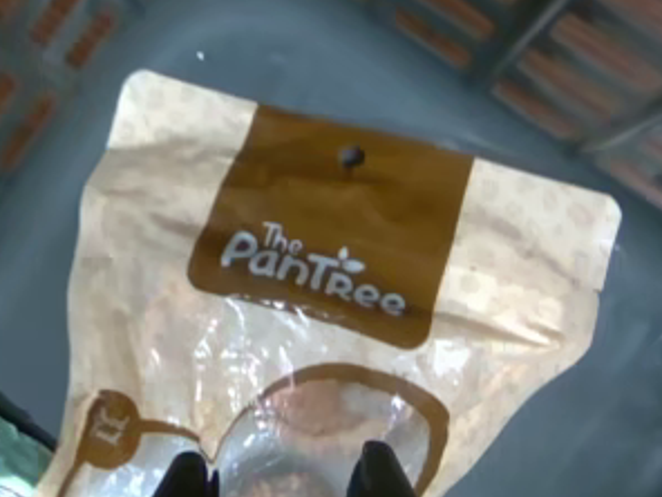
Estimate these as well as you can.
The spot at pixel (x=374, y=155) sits 0.22 meters from the camera.
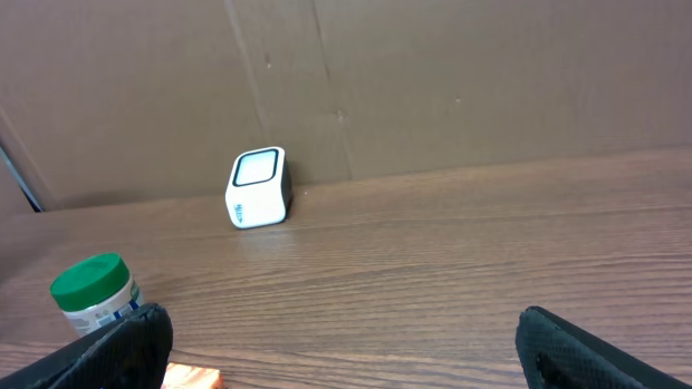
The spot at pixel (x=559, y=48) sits 0.50 meters from the camera.
